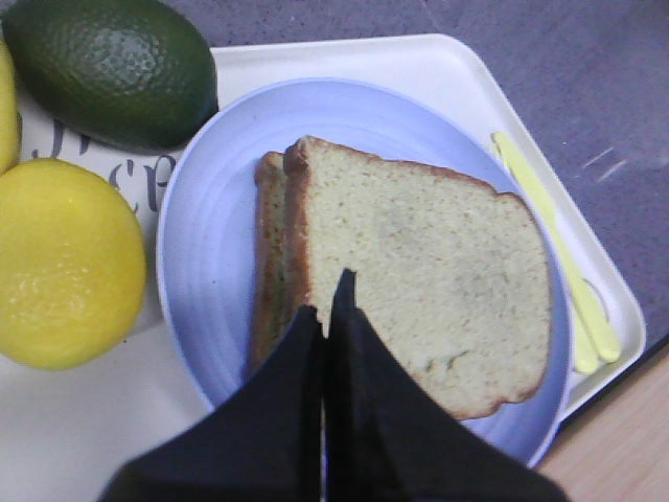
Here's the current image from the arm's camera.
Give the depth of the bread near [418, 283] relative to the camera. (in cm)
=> 22.3 centimetres
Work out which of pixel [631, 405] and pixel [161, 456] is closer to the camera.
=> pixel [161, 456]
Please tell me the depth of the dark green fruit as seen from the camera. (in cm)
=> 20.5 centimetres
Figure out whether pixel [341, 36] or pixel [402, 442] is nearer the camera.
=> pixel [402, 442]
